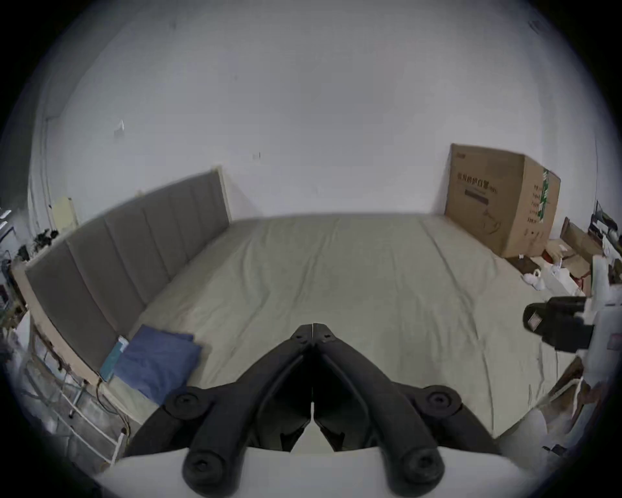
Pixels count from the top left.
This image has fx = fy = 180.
Estimate the depth separation of point (413, 211) relative to point (168, 232). Answer in a sentence. -> That's about 48.9 centimetres.
Estimate the depth separation of point (388, 340) relative to point (421, 359). Answer in a sentence. -> That's about 5.8 centimetres.
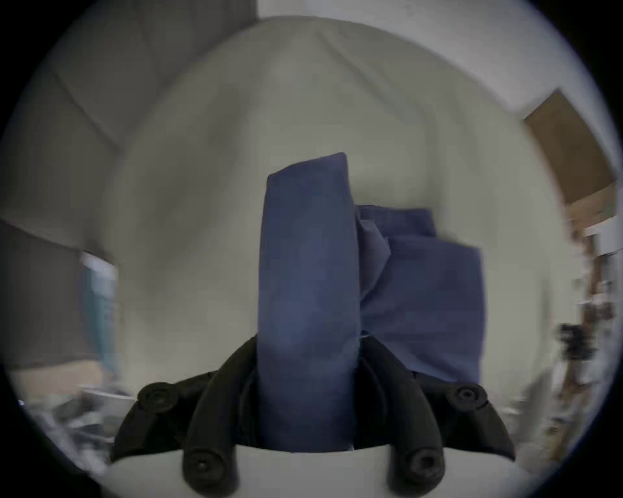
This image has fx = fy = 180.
Estimate the depth separation of point (433, 139) relative to point (188, 213). Answer in a sentence. -> That's about 2.5 centimetres.
Estimate the depth separation of point (231, 112) relative to point (188, 242). Answer in a sentence. -> That's about 2.7 centimetres.
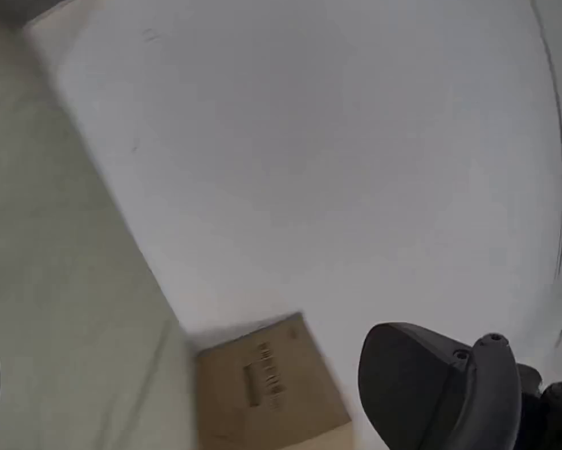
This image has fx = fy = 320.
Estimate the depth separation of point (278, 292) relative to point (254, 438). Answer in a sentence. -> That's about 44.8 centimetres.
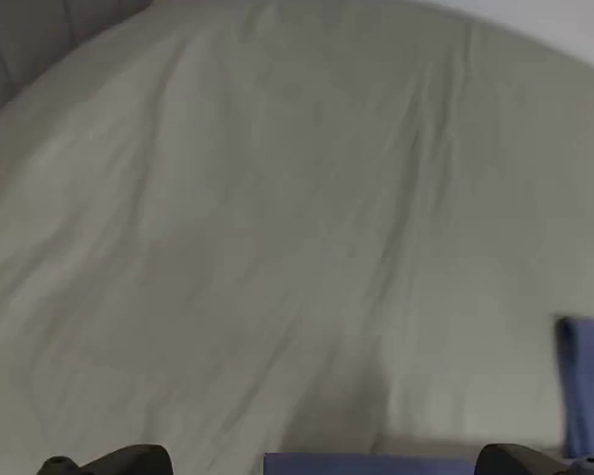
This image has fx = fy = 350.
Estimate the depth separation of point (119, 96) relative to point (585, 197). Answer in a sentence. -> That's about 8.1 centimetres.
